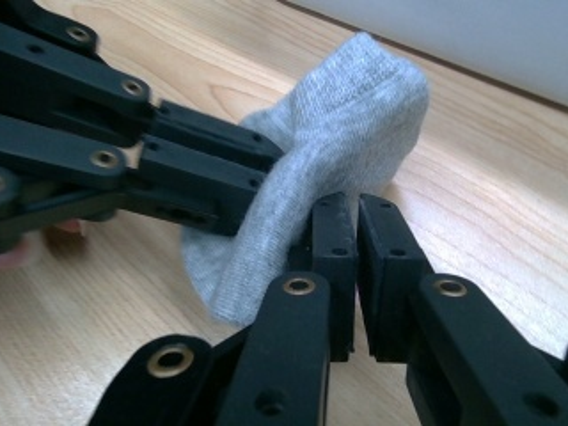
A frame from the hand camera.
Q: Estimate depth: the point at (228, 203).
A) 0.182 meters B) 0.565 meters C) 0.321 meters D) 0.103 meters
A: D)
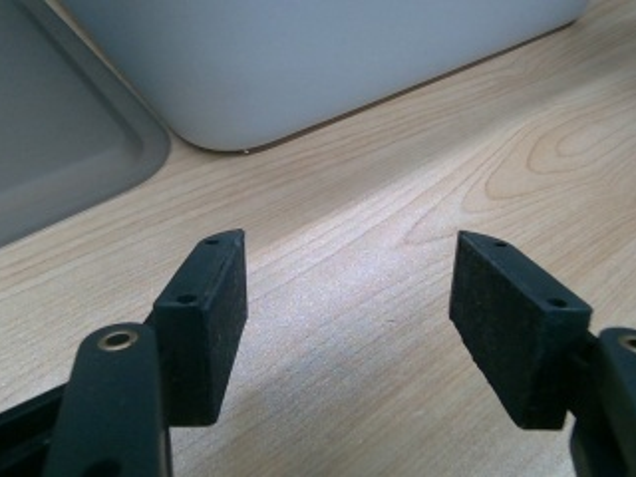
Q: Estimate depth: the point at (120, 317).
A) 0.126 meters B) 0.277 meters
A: A)
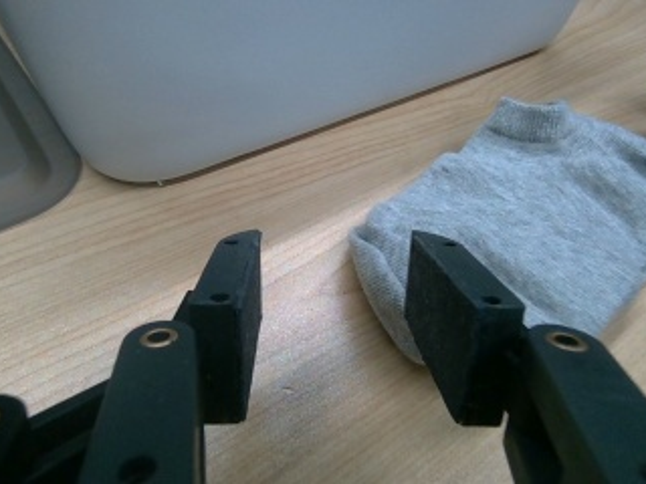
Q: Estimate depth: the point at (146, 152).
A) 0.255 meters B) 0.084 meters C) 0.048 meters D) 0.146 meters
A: D)
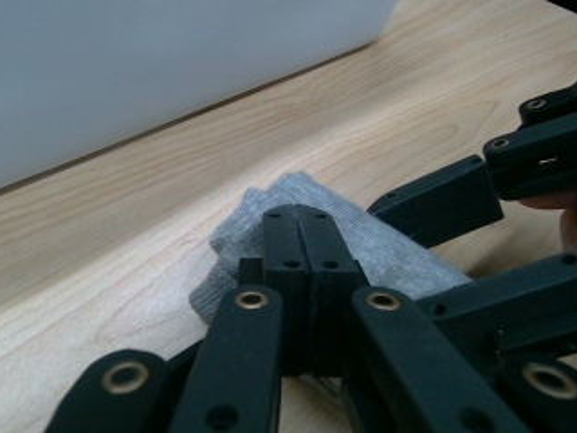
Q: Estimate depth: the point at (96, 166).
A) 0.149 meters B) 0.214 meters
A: A)
